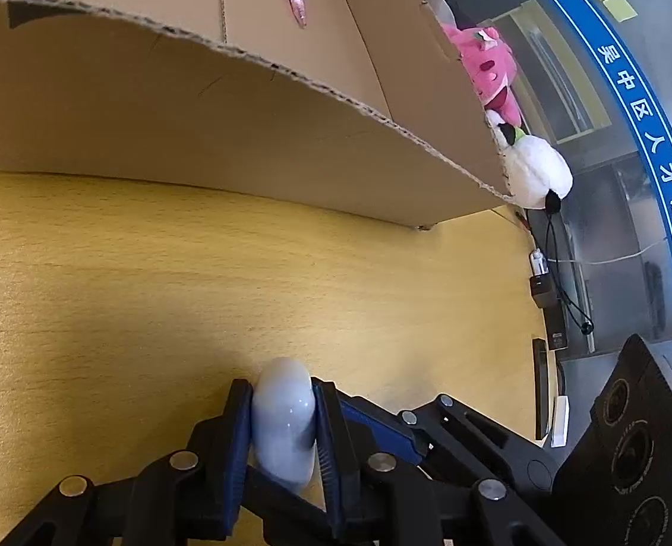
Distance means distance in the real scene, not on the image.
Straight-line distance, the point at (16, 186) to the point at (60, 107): 5.1 cm.
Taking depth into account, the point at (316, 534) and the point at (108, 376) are 8.3 cm apart.
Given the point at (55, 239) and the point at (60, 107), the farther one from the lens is the point at (55, 239).
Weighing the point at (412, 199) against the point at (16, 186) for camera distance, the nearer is the point at (16, 186).
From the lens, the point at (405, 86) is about 28.8 cm away.
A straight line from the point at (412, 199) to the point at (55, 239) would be 16.7 cm long.
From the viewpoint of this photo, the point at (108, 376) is 9.9 cm away.
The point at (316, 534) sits 8.7 cm from the camera.
